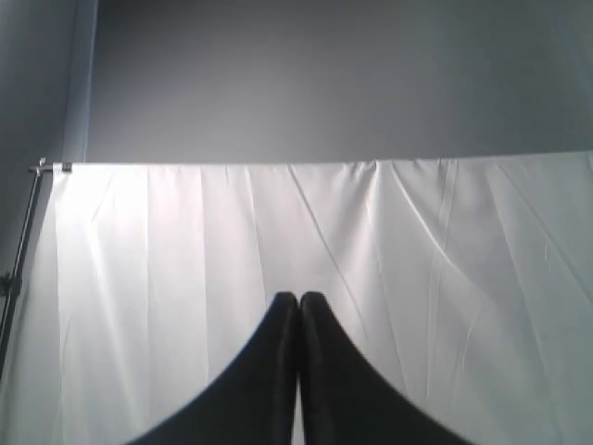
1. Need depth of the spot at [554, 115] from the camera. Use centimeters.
roughly 127.5 centimeters
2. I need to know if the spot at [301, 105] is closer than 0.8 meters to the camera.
no
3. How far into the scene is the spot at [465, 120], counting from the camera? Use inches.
roughly 49.6 inches
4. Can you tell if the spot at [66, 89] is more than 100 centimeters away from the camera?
yes
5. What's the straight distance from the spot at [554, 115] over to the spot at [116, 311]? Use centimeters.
roughly 122.2 centimeters
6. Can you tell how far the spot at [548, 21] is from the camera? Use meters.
roughly 1.418 meters
